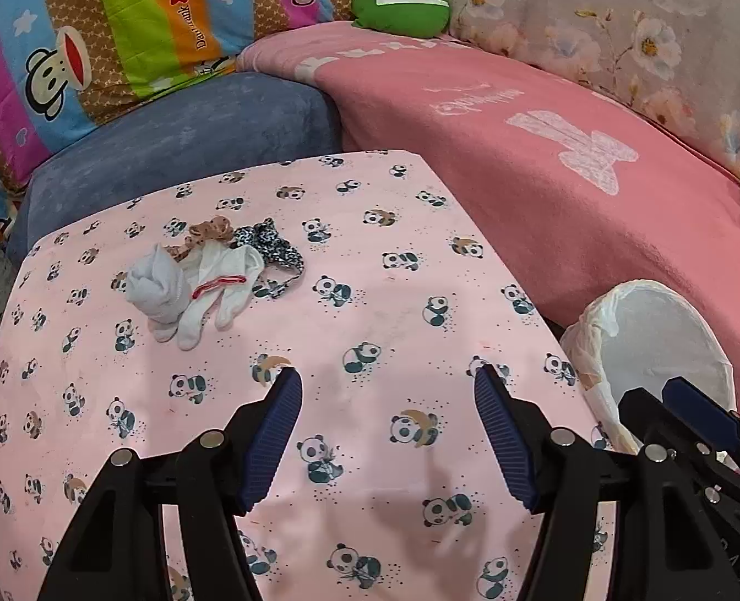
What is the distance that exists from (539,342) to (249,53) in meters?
1.01

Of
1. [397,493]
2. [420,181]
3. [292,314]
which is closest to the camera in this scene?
[397,493]

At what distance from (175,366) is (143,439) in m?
0.07

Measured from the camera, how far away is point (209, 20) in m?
0.58

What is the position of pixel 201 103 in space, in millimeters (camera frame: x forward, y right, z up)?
(629, -406, 457)

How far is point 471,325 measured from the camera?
0.28 meters

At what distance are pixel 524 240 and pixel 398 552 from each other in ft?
1.45

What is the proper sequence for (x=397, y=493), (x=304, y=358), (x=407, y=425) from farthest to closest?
(x=304, y=358) > (x=407, y=425) > (x=397, y=493)

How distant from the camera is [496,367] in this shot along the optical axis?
0.856 feet

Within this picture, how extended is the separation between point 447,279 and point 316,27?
39.55 inches

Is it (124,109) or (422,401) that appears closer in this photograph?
(422,401)

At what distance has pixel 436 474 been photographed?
0.21 meters

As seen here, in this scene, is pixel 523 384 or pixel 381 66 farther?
pixel 381 66

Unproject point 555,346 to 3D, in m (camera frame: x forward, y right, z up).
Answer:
(0.273, 0.168, -0.044)

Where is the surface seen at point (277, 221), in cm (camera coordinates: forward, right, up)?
(35.4, -10.1, 8.5)

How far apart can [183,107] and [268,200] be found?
1.740 ft

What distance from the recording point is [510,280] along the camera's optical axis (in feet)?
1.04

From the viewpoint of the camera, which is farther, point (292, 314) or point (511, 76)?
point (511, 76)

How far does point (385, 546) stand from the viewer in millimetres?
180

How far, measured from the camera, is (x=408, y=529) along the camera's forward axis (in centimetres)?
18.8

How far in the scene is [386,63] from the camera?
618 millimetres

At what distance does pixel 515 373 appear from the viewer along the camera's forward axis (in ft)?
0.84

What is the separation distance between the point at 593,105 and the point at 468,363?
0.80 metres
